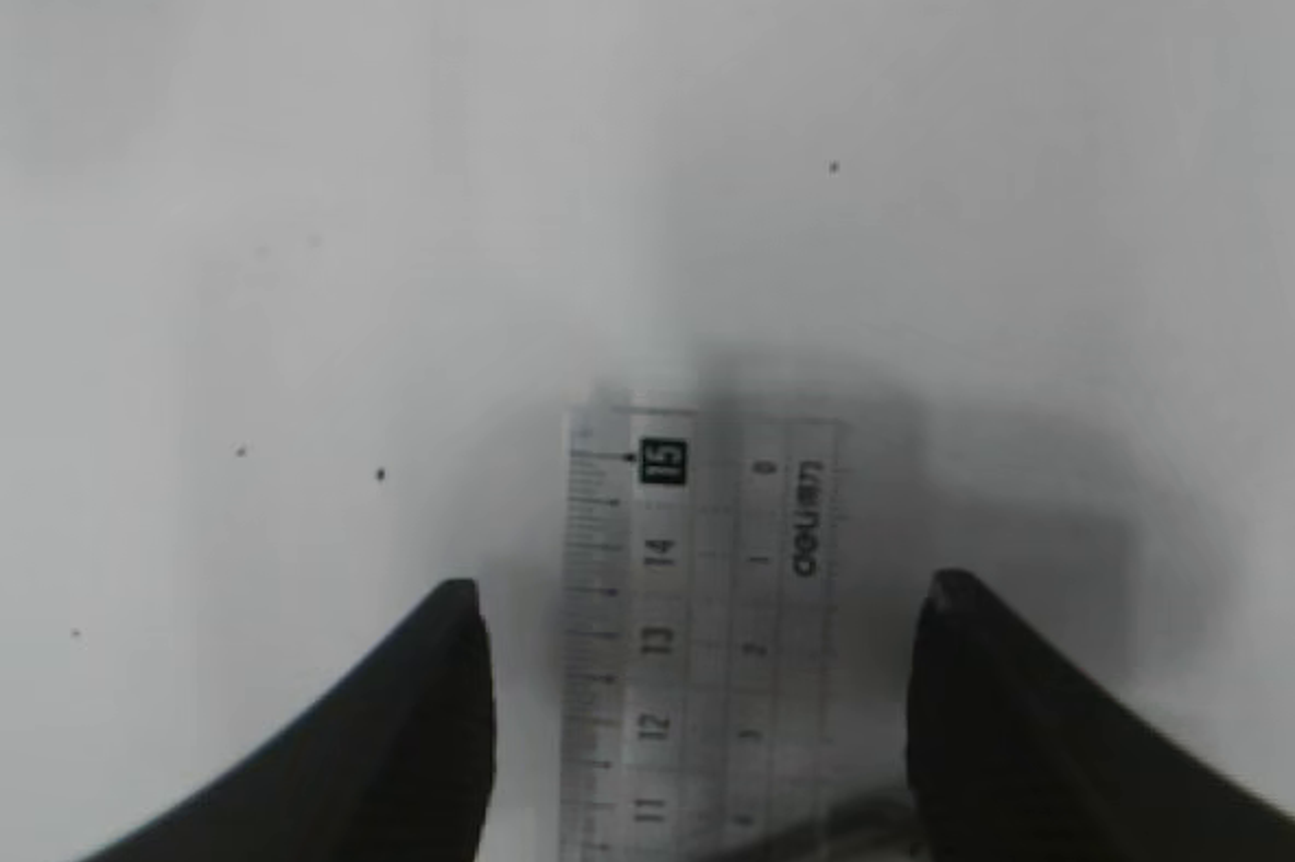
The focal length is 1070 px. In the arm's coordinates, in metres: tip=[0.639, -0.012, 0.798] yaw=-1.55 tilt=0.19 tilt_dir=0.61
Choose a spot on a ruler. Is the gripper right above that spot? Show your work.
Ruler: at (703, 620)
Going straight down, the gripper lands at: (696, 595)
Gap right in the image ≈ 0.001 m
Gap up in the image ≈ -0.003 m
Image right, in the arm's axes = (cos(yaw), sin(yaw)) = (cos(-1.55), sin(-1.55)) = (0.021, -1.000)
Image up, in the arm's axes = (-sin(yaw), cos(yaw)) = (1.000, 0.021)
Move = gap right × image right + gap up × image up = 0.001 × (0.021, -1.000) + (-0.003) × (1.000, 0.021) = (-0.003, -0.001) m
New position = tip + move = (0.639, -0.012) + (-0.003, -0.001) = (0.636, -0.013) m
Length of the move = √((-0.003)² + (-0.001)²) = 0.003 m
Lined up (within 0.02 m)? 0.003 < 0.02, so yes
